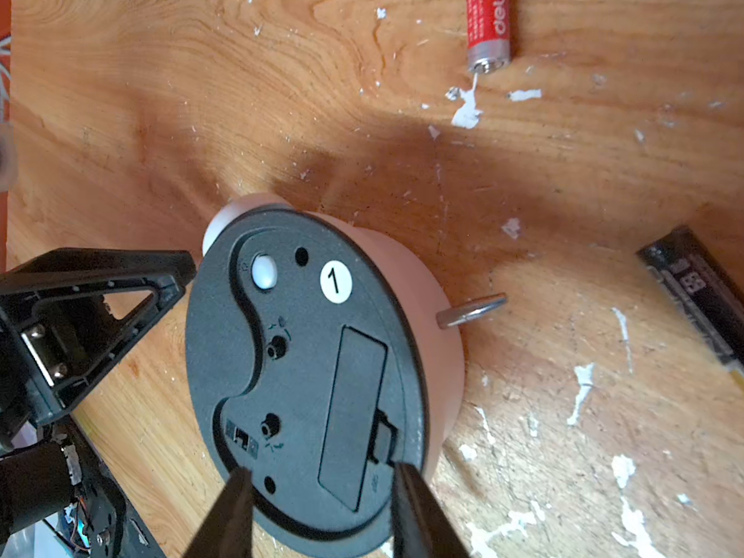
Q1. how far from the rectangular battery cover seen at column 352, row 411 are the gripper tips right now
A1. 4.2 cm

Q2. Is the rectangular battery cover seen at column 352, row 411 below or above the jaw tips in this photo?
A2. above

